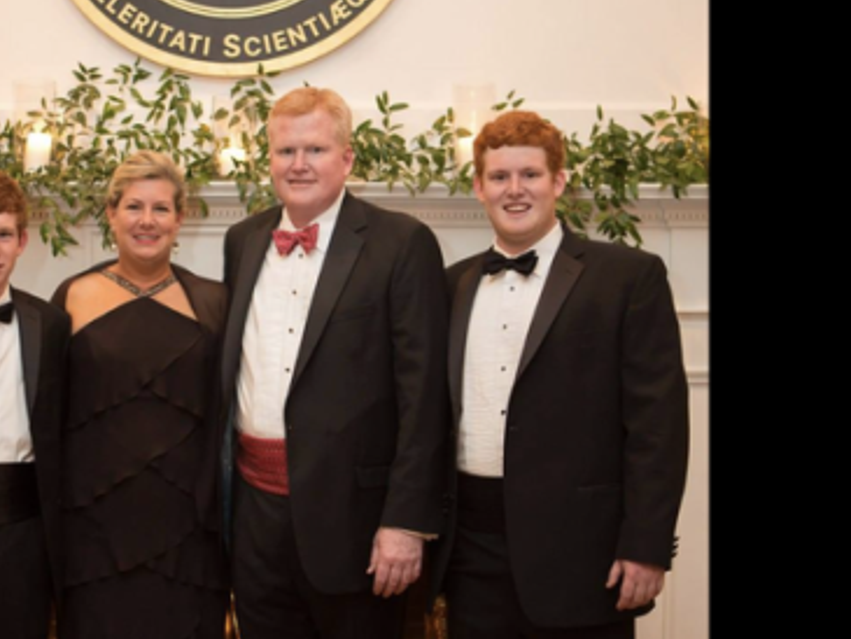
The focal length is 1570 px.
Prompt: Is the camera more than 6 m away from the black tuxedo jacket seen at (353, 385)? Yes or no?
Response: No.

Prompt: Is the camera more than 2 m away from the woman in black gown? Yes or no?
Response: Yes.

Prompt: Is the camera more than 1.8 m away from the greenery garland? Yes or no?
Response: Yes.

Prompt: Is the camera more than 6 m away from the young man in tuxedo seen at (551, 539)? Yes or no?
Response: No.

Prompt: Is the camera more than 2 m away from pixel (215, 57)? Yes or no?
Response: Yes.

Prompt: Is the camera more than 2 m away from pixel (299, 334)? Yes or no?
Response: Yes.

Prompt: How far away does pixel (12, 511) sit from the point where this was shot?
Response: 3.35 m.

Prompt: Determine whether pixel (334, 283) is located at a distance greater than 6 m from the camera. Yes or no?
Response: No.

